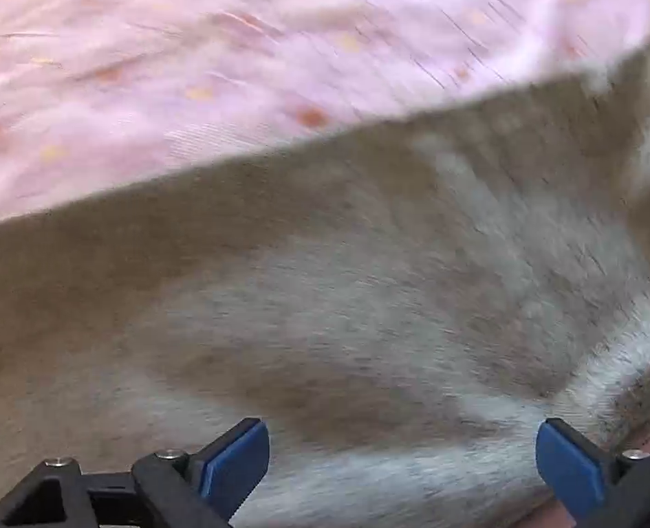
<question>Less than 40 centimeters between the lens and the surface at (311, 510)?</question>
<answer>Yep.</answer>
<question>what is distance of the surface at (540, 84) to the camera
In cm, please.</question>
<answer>24.2 centimeters.</answer>
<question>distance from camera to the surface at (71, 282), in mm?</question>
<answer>196 millimeters.</answer>
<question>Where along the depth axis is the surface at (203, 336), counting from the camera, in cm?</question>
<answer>19.5 centimeters.</answer>
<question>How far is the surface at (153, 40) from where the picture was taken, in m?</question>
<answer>0.274 meters.</answer>
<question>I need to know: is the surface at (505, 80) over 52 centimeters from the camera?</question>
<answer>Nope.</answer>
